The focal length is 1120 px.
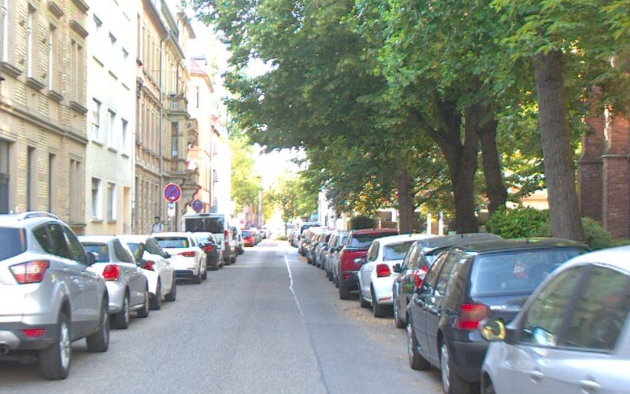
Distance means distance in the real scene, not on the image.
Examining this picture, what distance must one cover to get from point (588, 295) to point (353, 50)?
1091 inches

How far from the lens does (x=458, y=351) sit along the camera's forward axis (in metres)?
10.7

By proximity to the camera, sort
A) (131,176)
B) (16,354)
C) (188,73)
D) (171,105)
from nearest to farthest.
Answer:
(16,354) → (131,176) → (171,105) → (188,73)

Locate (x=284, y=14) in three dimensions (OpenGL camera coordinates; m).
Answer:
(-0.91, 5.10, -33.16)

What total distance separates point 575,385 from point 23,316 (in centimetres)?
633

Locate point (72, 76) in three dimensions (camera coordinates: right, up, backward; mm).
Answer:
(-7593, 3609, -34690)

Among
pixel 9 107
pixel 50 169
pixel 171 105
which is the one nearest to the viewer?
pixel 9 107

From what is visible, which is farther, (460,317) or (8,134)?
(8,134)

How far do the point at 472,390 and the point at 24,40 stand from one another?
2091 centimetres

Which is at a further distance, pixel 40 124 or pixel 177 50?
pixel 177 50

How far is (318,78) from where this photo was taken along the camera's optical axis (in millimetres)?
33371

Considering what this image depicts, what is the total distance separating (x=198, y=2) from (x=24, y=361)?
111ft

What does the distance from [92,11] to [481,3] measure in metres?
21.9

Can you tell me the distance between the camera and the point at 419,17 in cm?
1962

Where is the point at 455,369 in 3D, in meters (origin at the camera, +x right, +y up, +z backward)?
(1.31, -1.55, -10.71)

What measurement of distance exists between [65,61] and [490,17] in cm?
1829

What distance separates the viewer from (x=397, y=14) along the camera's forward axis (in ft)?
63.3

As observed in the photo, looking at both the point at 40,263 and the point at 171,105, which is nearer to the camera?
the point at 40,263

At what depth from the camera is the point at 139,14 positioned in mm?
49844

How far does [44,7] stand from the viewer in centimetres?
3100

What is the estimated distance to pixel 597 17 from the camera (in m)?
15.5

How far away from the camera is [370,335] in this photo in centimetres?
1712

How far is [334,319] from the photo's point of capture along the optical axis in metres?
19.8
